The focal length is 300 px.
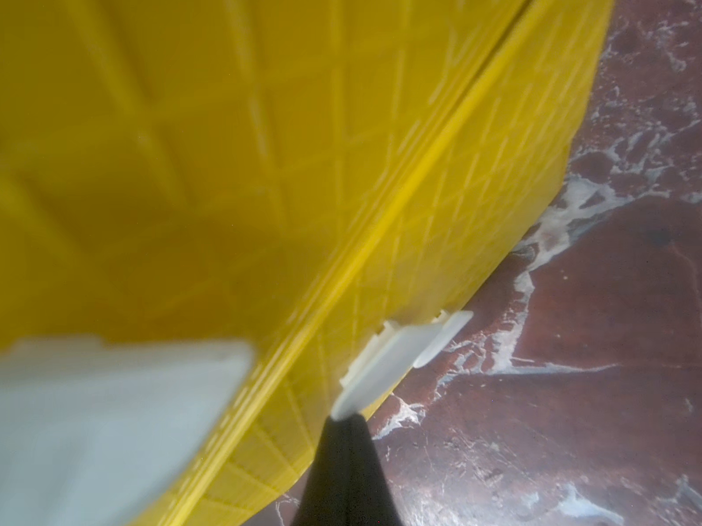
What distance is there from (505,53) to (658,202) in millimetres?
151

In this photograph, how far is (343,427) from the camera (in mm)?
85

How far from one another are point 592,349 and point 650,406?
1.16 inches

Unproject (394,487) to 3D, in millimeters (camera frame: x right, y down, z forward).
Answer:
(28, 138, 199)

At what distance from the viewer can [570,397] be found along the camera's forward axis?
0.517 feet

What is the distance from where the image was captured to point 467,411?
0.594ft

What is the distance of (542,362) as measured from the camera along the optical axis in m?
0.165

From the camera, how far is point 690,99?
145mm

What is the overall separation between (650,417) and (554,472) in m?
0.050

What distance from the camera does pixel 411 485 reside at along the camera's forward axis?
19.4 cm

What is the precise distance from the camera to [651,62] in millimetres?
154

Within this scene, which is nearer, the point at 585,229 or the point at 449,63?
the point at 449,63

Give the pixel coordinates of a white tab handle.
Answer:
[402, 355]

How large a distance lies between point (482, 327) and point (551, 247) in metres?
0.056

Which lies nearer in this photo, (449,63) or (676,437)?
(449,63)

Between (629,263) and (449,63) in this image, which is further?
(629,263)

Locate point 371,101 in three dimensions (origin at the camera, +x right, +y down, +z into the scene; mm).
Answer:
(3, -23, 46)

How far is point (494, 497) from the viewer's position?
17.0 cm
